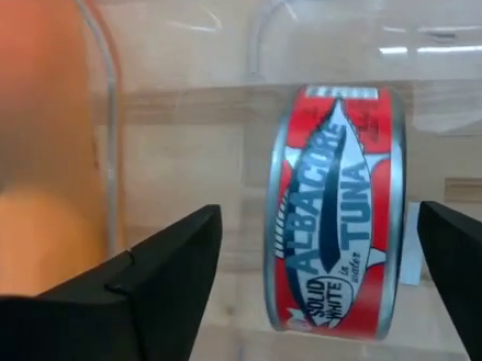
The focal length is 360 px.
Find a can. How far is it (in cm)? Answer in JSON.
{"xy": [334, 210], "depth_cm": 8.9}
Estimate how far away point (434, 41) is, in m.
0.157
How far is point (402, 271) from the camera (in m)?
0.174
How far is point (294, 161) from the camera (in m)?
0.092
